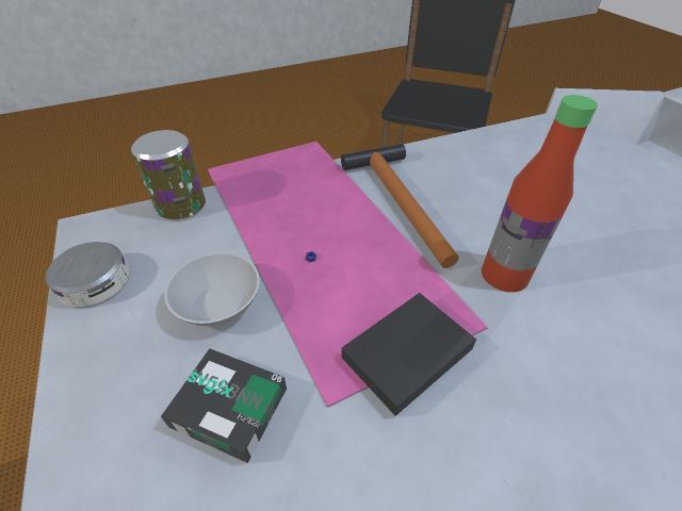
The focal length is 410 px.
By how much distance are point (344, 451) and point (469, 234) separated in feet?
1.139

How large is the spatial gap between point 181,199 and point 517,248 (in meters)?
0.447

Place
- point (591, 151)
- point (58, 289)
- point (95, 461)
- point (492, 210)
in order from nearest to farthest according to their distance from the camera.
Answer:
1. point (95, 461)
2. point (58, 289)
3. point (492, 210)
4. point (591, 151)

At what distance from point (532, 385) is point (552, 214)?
17.8 centimetres

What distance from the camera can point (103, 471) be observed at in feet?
1.185

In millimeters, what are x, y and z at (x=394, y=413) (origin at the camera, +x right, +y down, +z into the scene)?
(52, 152, 391)

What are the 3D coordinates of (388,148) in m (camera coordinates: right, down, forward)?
(0.081, -0.182, 0.691)

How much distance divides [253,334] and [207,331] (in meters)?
0.053

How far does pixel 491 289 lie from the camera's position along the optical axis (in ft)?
1.675

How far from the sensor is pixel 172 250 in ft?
1.829

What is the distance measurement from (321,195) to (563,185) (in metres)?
0.349

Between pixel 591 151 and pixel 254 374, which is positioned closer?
pixel 254 374

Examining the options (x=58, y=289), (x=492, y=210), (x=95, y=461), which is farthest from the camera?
(x=492, y=210)

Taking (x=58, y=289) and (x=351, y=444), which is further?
(x=58, y=289)

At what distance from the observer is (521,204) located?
1.394 feet

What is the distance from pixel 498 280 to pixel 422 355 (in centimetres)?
15.6

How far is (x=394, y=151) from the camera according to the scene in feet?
2.269

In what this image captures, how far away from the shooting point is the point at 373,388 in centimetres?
40.4

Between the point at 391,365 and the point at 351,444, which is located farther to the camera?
the point at 391,365

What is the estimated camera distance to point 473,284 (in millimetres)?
516

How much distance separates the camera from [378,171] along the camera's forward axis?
658mm

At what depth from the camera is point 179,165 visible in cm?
54.6

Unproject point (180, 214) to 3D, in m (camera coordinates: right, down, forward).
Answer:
(-0.234, -0.060, 0.592)
